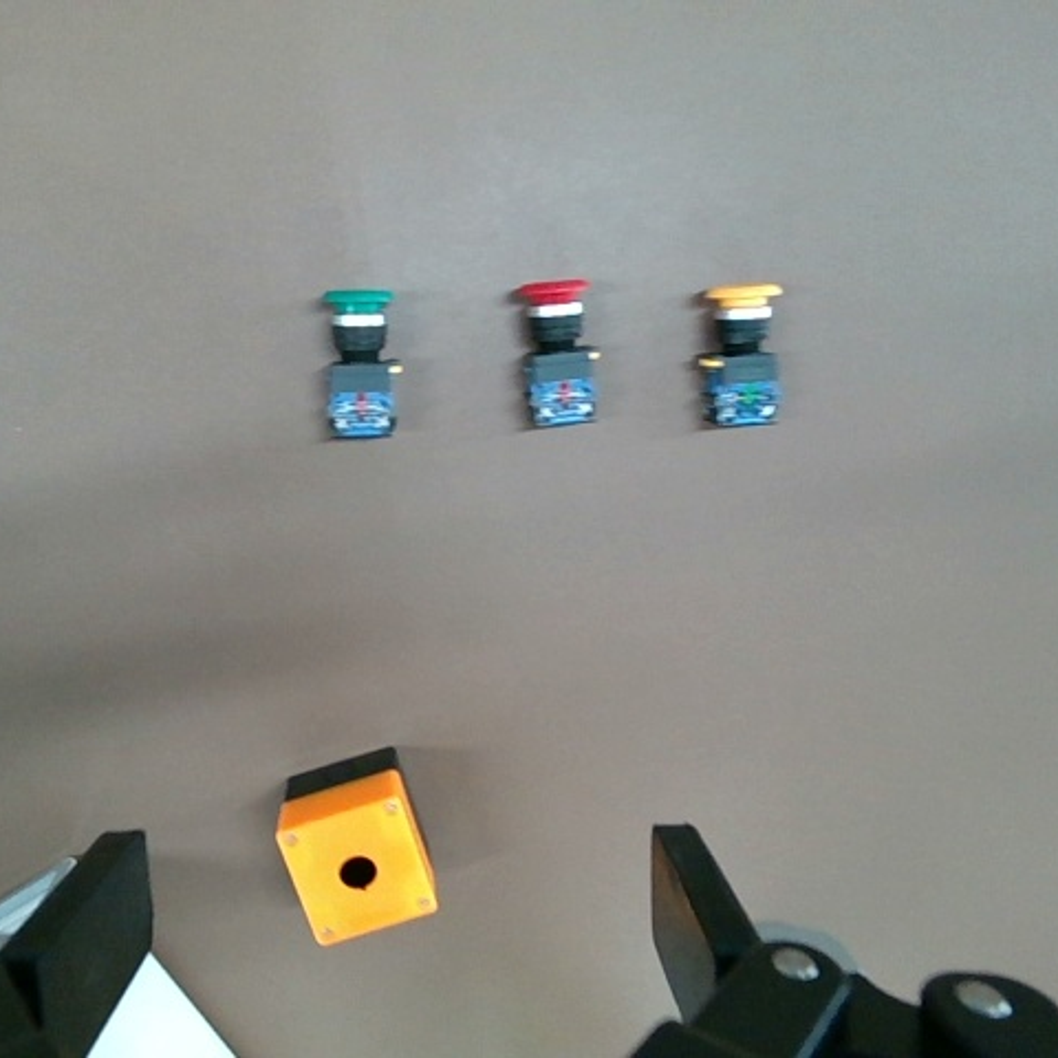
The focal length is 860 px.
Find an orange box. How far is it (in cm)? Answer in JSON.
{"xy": [353, 843], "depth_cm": 47.2}
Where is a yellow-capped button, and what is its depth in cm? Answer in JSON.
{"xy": [743, 353], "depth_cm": 47.7}
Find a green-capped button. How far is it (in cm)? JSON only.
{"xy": [358, 353], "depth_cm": 45.8}
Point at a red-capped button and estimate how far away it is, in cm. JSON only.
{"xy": [554, 353], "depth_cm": 46.1}
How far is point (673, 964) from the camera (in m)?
0.133
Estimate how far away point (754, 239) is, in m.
0.479
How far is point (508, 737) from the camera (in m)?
0.534
